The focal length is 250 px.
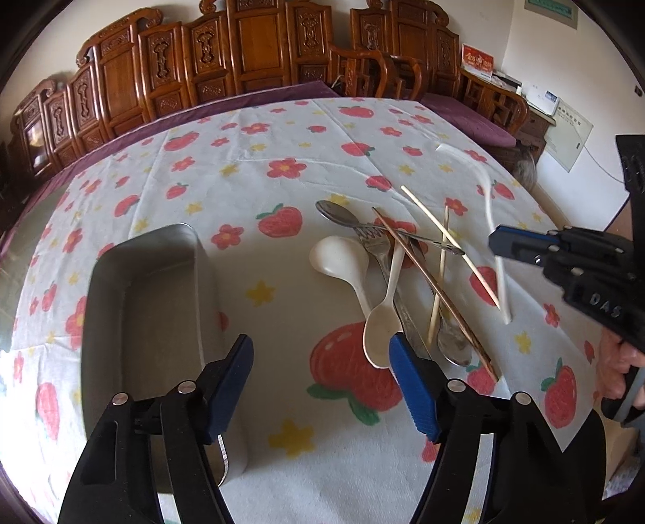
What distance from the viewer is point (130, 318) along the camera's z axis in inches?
7.60

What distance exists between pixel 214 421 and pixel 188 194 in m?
0.315

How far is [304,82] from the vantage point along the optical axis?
927 mm

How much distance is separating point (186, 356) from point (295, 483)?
136 mm

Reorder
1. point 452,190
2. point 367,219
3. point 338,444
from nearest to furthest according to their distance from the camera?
point 338,444 < point 367,219 < point 452,190

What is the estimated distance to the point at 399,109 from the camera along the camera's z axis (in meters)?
0.503

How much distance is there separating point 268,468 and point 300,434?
38mm

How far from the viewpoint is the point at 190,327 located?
0.194m

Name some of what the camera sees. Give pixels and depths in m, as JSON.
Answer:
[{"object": "metal fork", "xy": [377, 242], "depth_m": 0.231}, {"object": "cream spoon", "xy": [383, 323], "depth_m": 0.193}, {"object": "white ladle spoon", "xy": [341, 258], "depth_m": 0.210}, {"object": "metal tray", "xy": [141, 298], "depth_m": 0.206}]

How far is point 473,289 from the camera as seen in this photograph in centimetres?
22.5

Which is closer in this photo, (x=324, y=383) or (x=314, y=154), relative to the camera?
(x=324, y=383)

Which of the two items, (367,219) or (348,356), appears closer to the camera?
(348,356)

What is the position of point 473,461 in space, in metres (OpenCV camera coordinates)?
(0.038, 0.047, 0.040)

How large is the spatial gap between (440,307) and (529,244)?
11.2cm

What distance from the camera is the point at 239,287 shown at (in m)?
0.219

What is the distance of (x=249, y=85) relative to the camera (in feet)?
2.861

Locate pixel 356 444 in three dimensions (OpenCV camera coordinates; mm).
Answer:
(25, 125, 150)

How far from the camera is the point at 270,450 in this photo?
0.145m
